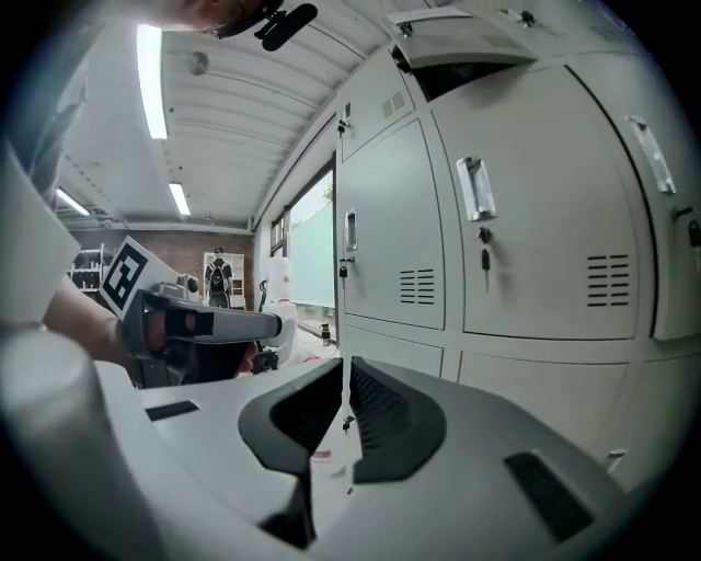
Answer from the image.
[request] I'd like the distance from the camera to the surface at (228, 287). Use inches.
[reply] ~114.6 inches
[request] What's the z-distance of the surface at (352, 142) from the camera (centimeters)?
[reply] ~41.4 centimeters
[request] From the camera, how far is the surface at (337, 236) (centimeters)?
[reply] ~46.5 centimeters
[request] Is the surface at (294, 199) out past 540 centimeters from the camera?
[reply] nope
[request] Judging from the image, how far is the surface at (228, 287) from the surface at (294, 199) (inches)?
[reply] ~85.3 inches
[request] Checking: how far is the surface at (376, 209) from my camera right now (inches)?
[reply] ~14.0 inches
